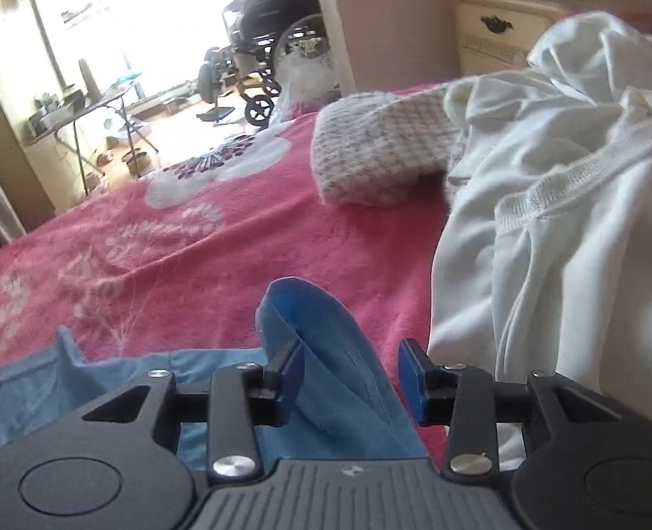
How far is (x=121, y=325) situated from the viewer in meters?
0.312

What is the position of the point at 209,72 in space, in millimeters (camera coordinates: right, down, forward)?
(-603, -965, 1832)

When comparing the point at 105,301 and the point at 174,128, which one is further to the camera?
the point at 174,128

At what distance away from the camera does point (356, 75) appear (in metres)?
1.353

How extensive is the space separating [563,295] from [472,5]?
1196 millimetres

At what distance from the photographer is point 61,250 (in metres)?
0.432

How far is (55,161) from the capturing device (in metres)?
1.724

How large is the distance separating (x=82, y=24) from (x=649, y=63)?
10.309 ft

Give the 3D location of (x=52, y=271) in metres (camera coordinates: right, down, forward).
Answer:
(-0.323, 0.010, 0.400)

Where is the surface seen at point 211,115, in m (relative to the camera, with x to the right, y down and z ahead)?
(-0.598, -0.761, 1.938)

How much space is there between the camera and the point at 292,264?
31.9cm

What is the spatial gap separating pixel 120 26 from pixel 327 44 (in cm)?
186.7

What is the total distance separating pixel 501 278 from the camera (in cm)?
17.0

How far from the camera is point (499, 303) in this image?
6.64 inches

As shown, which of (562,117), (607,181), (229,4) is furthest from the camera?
(229,4)

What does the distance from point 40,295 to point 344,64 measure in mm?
1350

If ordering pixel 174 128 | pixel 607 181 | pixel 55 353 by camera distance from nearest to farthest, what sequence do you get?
pixel 607 181 < pixel 55 353 < pixel 174 128

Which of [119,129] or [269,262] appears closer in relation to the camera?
[269,262]

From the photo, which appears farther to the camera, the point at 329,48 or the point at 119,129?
the point at 119,129

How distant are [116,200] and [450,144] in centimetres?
42.4

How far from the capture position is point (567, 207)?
6.10 inches

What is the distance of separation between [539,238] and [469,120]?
0.148 meters

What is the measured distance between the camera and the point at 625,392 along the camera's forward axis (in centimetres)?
11.2
